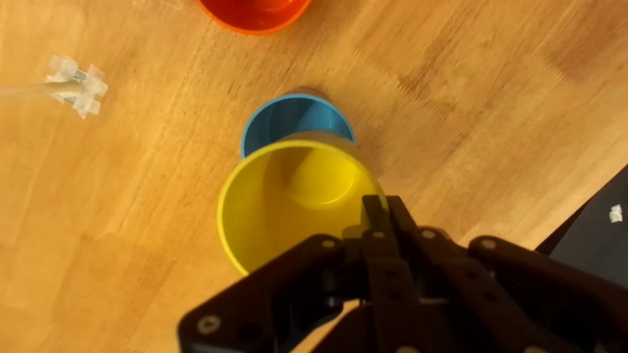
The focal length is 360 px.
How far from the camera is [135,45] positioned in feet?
0.977

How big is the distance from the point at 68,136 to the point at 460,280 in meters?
0.360

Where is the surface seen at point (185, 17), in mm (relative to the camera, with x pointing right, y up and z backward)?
(-104, 129, -288)

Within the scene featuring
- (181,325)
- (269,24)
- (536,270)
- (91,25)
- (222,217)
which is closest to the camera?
(181,325)

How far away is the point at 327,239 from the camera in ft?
0.403

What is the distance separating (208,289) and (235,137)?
18.2cm

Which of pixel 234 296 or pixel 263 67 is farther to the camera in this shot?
pixel 263 67

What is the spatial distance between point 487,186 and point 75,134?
0.387m

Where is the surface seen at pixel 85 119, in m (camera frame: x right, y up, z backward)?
(-0.207, 0.053, -0.324)

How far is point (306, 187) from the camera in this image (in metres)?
0.234

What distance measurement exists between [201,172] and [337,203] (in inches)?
6.53

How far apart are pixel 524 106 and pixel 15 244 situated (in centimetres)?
52.0

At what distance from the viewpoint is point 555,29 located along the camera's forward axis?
288 millimetres

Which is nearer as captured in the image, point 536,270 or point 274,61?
point 536,270

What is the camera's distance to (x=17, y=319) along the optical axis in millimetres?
425

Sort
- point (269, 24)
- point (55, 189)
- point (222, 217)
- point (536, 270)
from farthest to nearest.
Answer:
point (55, 189), point (269, 24), point (222, 217), point (536, 270)

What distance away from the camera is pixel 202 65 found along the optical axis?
0.304 meters

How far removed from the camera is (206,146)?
332mm

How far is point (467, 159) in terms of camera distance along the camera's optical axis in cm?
33.4

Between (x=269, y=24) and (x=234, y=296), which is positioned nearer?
(x=234, y=296)

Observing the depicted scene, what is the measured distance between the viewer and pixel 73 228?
1.216 feet

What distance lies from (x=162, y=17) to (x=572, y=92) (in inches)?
13.68

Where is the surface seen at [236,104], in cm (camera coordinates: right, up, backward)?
(-6.9, 6.5, -31.6)
